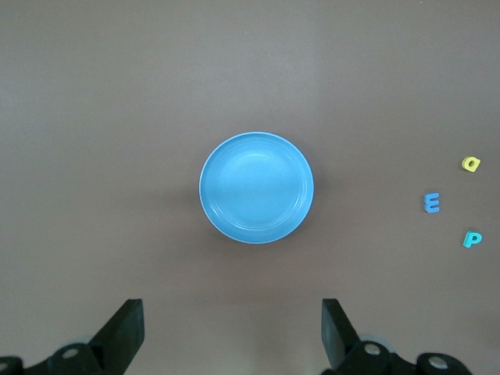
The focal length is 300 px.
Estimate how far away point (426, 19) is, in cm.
49.1
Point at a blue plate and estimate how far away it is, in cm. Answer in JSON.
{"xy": [255, 179], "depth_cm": 53.7}
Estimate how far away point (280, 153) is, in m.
0.527
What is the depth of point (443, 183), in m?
0.549
